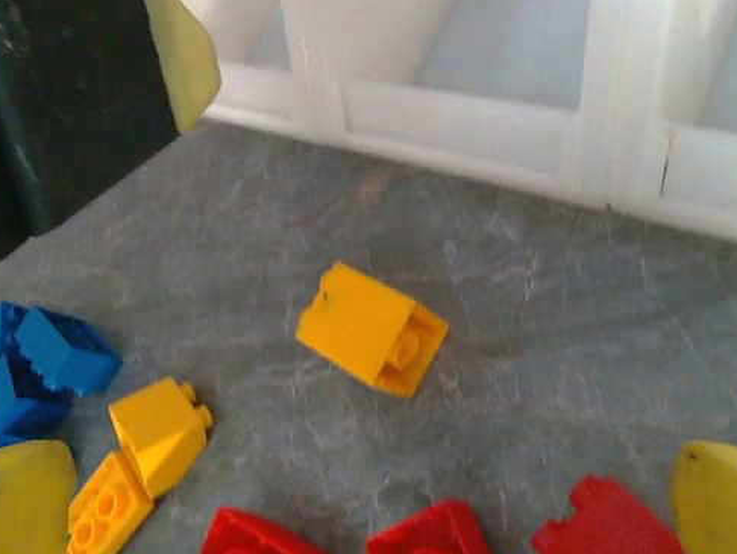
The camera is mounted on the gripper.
Operator: Compute the distance between the fingertips and the yellow brick at (370,328).
(A) 4.3 inches (B) 2.4 inches
Robot: A
Operator: Side of the blue brick at (64,346) with respect to the end effector: left or right?
(A) right (B) left
Robot: B
Operator: How far forward is the blue brick at (64,346), measured from the fingertips along where the gripper points?
(A) 11.3 inches (B) 33.4 inches (C) 6.5 inches (D) 19.4 inches
Robot: C
